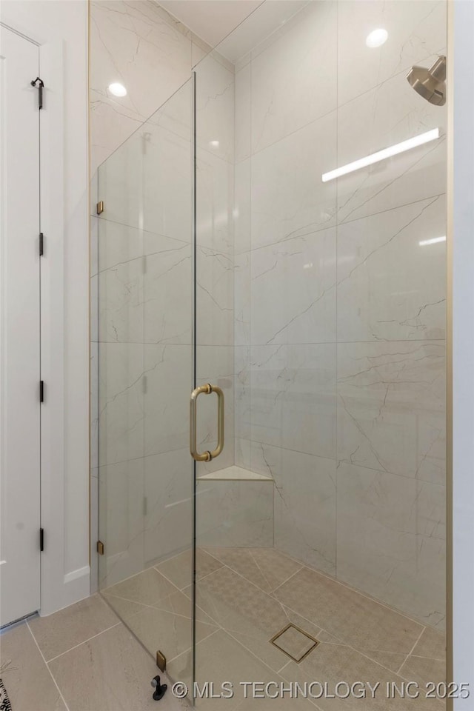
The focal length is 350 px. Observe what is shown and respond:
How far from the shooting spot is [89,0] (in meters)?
1.60

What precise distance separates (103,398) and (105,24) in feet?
5.78

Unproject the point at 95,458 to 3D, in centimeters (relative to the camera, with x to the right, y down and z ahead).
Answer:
(-65, 48, 164)

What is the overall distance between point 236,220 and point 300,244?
211 millimetres

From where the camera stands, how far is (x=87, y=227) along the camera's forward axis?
1609mm

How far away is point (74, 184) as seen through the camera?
1565 millimetres

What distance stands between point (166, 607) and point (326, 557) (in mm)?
607

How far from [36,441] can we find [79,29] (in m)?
1.81

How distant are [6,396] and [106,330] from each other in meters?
0.47

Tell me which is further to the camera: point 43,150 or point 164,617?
point 43,150

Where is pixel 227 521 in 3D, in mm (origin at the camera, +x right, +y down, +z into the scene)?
(-29, 480, 1021)

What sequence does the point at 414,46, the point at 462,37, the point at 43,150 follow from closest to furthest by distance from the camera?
the point at 462,37
the point at 414,46
the point at 43,150

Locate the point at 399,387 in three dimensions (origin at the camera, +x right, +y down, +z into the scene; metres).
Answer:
(0.39, 0.08, 0.85)

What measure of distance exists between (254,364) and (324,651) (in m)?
0.70

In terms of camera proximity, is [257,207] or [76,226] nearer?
[257,207]

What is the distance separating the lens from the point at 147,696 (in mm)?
1094

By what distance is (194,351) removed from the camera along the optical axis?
0.99 metres

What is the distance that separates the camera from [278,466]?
1023mm

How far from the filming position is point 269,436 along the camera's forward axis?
1029mm

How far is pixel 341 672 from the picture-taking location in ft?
2.55

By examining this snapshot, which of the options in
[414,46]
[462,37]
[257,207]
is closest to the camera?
[462,37]

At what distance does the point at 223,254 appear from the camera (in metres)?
1.03
